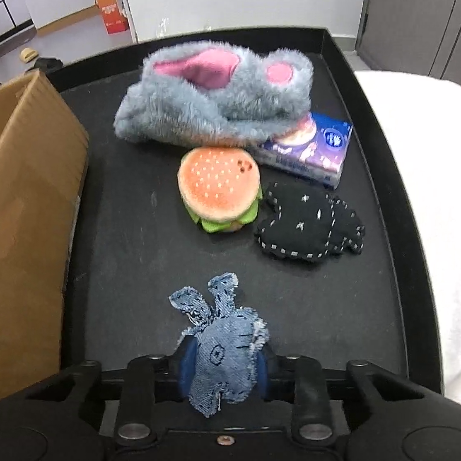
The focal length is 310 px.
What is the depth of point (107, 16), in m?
1.12
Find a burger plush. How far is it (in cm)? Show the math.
Pixel: (218, 181)
Edge pixels: (180, 193), (259, 184)
Span in pixels = sqrt((259 - 180)^2 + (193 - 184)^2) = 80 px
Actual span ≈ 4.6 cm
Depth = focal length * actual span / span in pixels = 310 * 4.6 / 80 = 17.8 cm
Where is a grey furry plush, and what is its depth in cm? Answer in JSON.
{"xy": [162, 108], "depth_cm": 16.4}
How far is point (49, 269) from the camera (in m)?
0.15
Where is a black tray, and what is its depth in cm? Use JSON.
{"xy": [139, 248], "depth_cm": 19.3}
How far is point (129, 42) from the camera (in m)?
1.15
